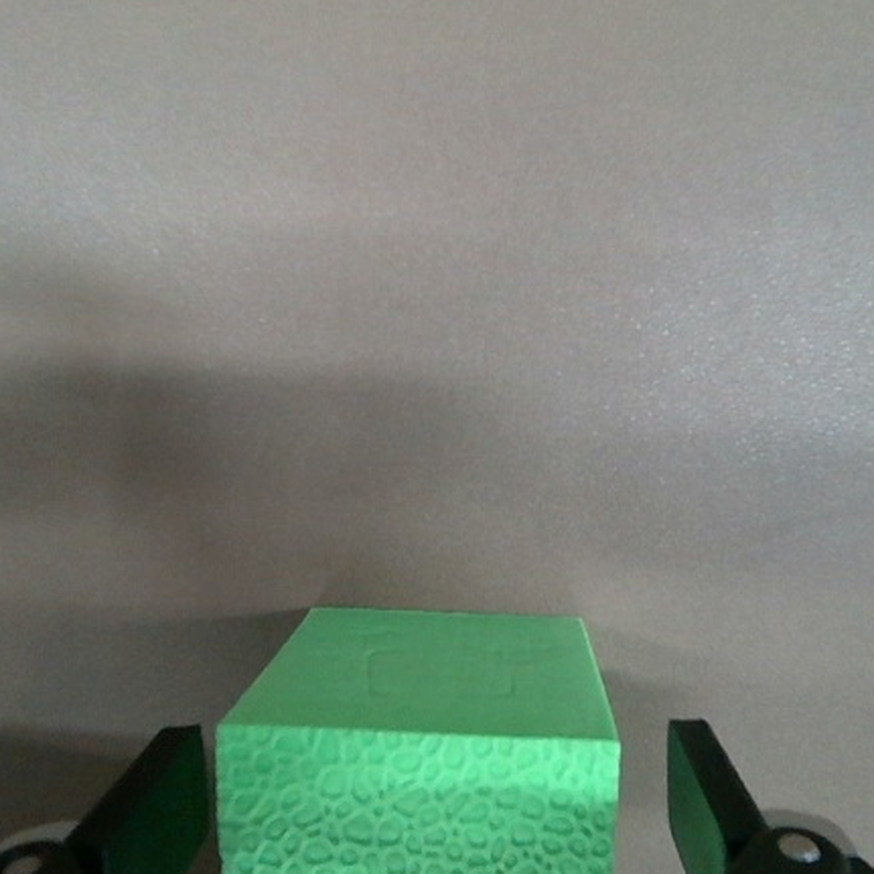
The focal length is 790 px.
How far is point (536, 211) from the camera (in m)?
0.167
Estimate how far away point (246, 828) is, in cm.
11.4
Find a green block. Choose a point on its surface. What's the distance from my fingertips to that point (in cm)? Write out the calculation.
Where the fingertips would meet: pixel (437, 737), depth ≈ 16.4 cm
Green block: pixel (418, 761), depth ≈ 11.3 cm
Forward = object depth - fingertip depth = 11.3 - 16.4 = -5.1 cm
Right of the fingertips ≈ 0.1 cm
Down from the fingertips ≈ -1.5 cm
Total distance = sqrt(forward^2 + right^2 + down^2) = sqrt((-5.1)^2 + 0.1^2 + (-1.5)^2) = 5.3 cm
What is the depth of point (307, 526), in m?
0.172
